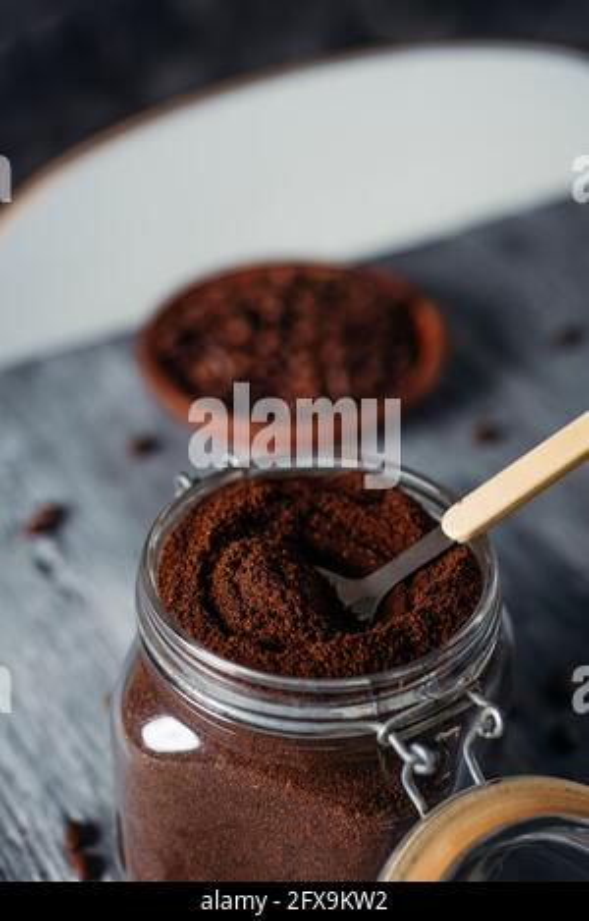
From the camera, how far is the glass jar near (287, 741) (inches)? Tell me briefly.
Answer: Roughly 21.7 inches from the viewpoint.
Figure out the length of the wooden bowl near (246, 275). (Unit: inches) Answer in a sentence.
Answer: I'd say 4.5 inches.
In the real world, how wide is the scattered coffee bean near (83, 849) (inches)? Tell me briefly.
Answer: 0.4 inches, roughly.
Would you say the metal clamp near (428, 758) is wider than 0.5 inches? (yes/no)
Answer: Yes
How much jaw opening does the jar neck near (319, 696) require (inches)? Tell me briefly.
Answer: About 3.4 inches across.
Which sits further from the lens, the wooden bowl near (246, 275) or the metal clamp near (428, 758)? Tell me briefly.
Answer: The wooden bowl.
